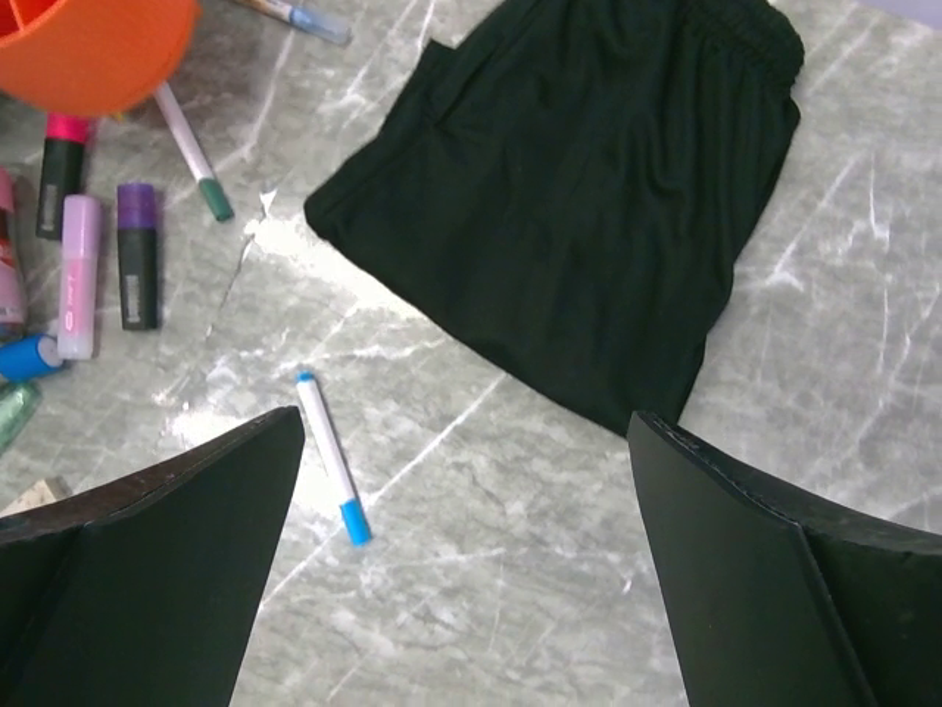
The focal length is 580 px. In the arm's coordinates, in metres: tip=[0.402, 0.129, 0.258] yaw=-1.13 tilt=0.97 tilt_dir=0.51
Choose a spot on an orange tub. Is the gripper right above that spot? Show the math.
Orange tub: at (77, 58)
Where the gripper would land: (512, 412)
Error right in the image ≈ -0.224 m
Error up in the image ≈ 0.188 m
Image right, in the arm's axes = (cos(yaw), sin(yaw)) = (cos(-1.13), sin(-1.13)) = (0.427, -0.904)
Image up, in the arm's axes = (-sin(yaw), cos(yaw)) = (0.904, 0.427)
Move = error right · image right + error up · image up = -0.224 · (0.427, -0.904) + 0.188 · (0.904, 0.427) = (0.074, 0.283) m
New position = tip + move = (0.402, 0.129) + (0.074, 0.283) = (0.476, 0.412) m
Distance to move = √(0.074² + 0.283²) = 0.293 m
Lined up (within 0.02 m)? 0.293 ≥ 0.02, so no
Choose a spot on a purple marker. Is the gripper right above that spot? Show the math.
Purple marker: at (136, 198)
Where the gripper would land: (512, 412)
Error right in the image ≈ -0.266 m
Error up in the image ≈ 0.150 m
Image right, in the arm's axes = (cos(yaw), sin(yaw)) = (cos(-1.13), sin(-1.13)) = (0.427, -0.904)
Image up, in the arm's axes = (-sin(yaw), cos(yaw)) = (0.904, 0.427)
Move = error right · image right + error up · image up = -0.266 · (0.427, -0.904) + 0.150 · (0.904, 0.427) = (0.022, 0.305) m
New position = tip + move = (0.402, 0.129) + (0.022, 0.305) = (0.424, 0.434) m
Distance to move = √(0.022² + 0.305²) = 0.306 m
Lined up (within 0.02 m)? 0.306 ≥ 0.02, so no
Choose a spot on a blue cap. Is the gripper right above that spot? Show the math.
Blue cap: at (355, 519)
Where the gripper would land: (512, 412)
Error right in the image ≈ -0.105 m
Error up in the image ≈ -0.072 m
Image right, in the arm's axes = (cos(yaw), sin(yaw)) = (cos(-1.13), sin(-1.13)) = (0.427, -0.904)
Image up, in the arm's axes = (-sin(yaw), cos(yaw)) = (0.904, 0.427)
Move = error right · image right + error up · image up = -0.105 · (0.427, -0.904) + (-0.072) · (0.904, 0.427) = (-0.110, 0.064) m
New position = tip + move = (0.402, 0.129) + (-0.110, 0.064) = (0.292, 0.193) m
Distance to move = √((-0.110)² + 0.064²) = 0.127 m
Lined up (within 0.02 m)? 0.127 ≥ 0.02, so no
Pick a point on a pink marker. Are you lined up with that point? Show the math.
Pink marker: at (83, 209)
Where the gripper would land: (512, 412)
Error right in the image ≈ -0.306 m
Error up in the image ≈ 0.142 m
Image right, in the arm's axes = (cos(yaw), sin(yaw)) = (cos(-1.13), sin(-1.13)) = (0.427, -0.904)
Image up, in the arm's axes = (-sin(yaw), cos(yaw)) = (0.904, 0.427)
Move = error right · image right + error up · image up = -0.306 · (0.427, -0.904) + 0.142 · (0.904, 0.427) = (-0.002, 0.337) m
New position = tip + move = (0.402, 0.129) + (-0.002, 0.337) = (0.400, 0.466) m
Distance to move = √((-0.002)² + 0.337²) = 0.337 m
Lined up (within 0.02 m)? 0.337 ≥ 0.02, so no
